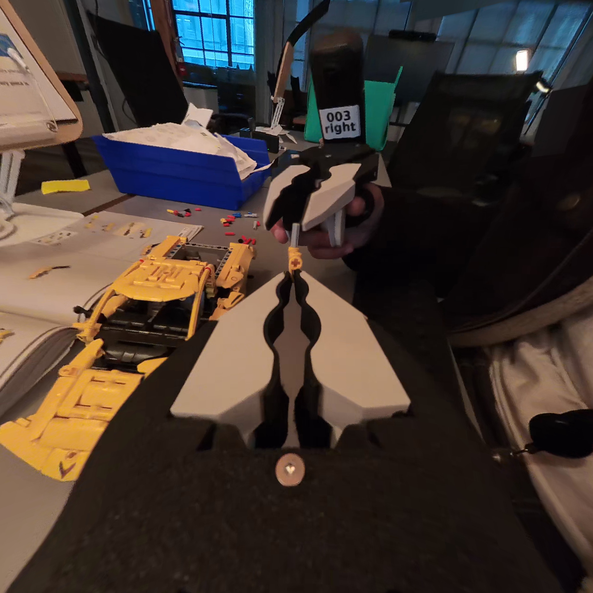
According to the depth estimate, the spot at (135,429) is 0.060 m from the camera.
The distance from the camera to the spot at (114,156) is 0.477 m.
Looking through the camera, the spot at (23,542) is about 0.137 m away.
